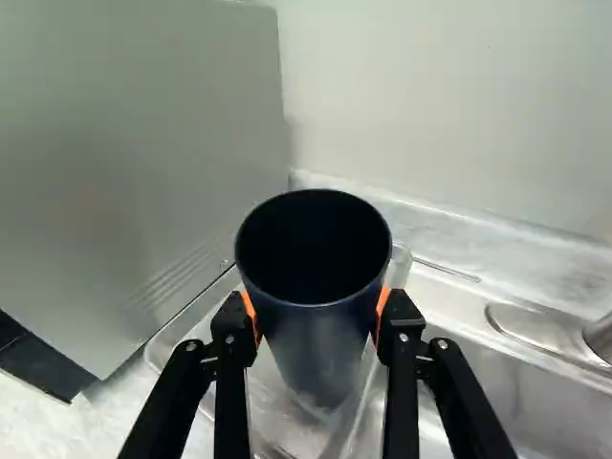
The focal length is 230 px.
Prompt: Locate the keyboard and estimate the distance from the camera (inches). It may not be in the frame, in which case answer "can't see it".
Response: can't see it

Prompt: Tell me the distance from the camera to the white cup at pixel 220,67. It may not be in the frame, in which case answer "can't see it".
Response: can't see it

